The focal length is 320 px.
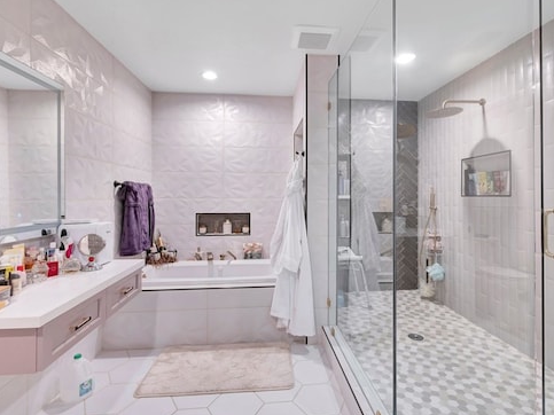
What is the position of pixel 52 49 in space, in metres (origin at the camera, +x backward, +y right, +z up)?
(-1.94, -1.35, 0.95)

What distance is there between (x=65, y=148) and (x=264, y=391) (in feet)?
6.72

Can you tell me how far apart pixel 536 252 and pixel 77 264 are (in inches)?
95.8

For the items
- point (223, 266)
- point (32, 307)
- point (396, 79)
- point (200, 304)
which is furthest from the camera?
point (223, 266)

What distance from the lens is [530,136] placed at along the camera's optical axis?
1560 millimetres

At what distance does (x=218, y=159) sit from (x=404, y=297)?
2.63m

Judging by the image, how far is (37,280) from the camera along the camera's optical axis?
1.60 m

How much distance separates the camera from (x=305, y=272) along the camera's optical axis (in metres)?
2.58

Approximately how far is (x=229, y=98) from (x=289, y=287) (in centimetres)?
227

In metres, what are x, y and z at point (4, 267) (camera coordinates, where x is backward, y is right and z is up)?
(-1.40, -1.17, -0.26)

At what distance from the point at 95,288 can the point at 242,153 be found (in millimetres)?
2423

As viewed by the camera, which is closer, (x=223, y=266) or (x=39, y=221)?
(x=39, y=221)

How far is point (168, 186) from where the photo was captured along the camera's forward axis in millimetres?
3627

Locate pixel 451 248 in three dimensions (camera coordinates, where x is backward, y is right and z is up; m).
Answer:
(-1.77, 1.00, -0.23)

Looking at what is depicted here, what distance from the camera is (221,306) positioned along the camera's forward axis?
2.67m

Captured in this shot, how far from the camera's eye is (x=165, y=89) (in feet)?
11.6

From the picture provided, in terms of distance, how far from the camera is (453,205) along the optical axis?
68.4 inches

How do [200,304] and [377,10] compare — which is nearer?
[377,10]

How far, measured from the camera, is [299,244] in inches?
101

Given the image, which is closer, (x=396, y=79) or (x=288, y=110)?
(x=396, y=79)

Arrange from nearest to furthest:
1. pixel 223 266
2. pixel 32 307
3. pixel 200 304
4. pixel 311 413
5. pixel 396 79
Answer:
pixel 32 307 < pixel 396 79 < pixel 311 413 < pixel 200 304 < pixel 223 266

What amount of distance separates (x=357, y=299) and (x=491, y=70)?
1585mm

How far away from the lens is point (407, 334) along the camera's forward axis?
1658 millimetres
